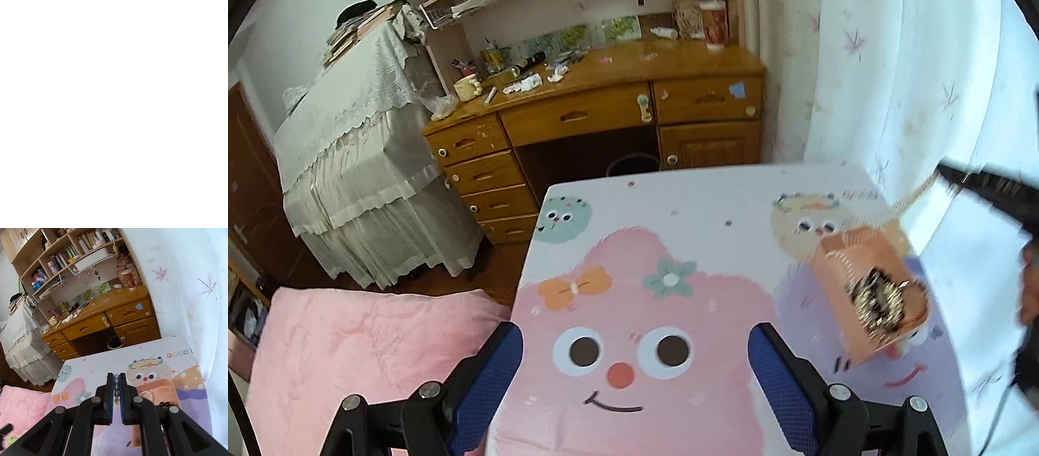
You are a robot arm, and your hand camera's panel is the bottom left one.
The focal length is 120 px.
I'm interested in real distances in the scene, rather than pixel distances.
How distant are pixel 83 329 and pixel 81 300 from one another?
581 mm

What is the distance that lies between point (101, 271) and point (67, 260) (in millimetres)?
400

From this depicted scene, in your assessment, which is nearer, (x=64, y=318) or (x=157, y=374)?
(x=157, y=374)

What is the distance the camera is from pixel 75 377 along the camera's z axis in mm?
524

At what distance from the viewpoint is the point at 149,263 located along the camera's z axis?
0.33 meters

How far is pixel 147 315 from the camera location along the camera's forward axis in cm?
82.8

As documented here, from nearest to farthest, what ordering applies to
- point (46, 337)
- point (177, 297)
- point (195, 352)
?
point (195, 352) → point (177, 297) → point (46, 337)

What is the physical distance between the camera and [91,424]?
0.178 ft

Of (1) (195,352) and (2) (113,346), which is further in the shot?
(2) (113,346)

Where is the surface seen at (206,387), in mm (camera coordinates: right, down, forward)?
(257, 124, 230)

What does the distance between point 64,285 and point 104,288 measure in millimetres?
522

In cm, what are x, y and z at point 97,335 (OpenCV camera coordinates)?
(-19.2, -7.7, 137.4)

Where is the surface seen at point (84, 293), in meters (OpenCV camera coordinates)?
(-0.355, -0.593, 1.320)

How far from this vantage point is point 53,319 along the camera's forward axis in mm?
1142

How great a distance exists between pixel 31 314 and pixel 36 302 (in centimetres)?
15.2

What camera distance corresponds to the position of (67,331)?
1038 mm

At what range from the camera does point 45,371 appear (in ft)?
4.87

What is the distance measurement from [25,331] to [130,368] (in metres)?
1.36

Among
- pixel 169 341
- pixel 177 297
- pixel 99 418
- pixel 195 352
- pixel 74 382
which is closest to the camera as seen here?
pixel 99 418

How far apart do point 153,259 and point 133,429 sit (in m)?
0.52

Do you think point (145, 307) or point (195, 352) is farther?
point (145, 307)

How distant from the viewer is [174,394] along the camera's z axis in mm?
259

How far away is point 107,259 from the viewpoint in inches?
39.48
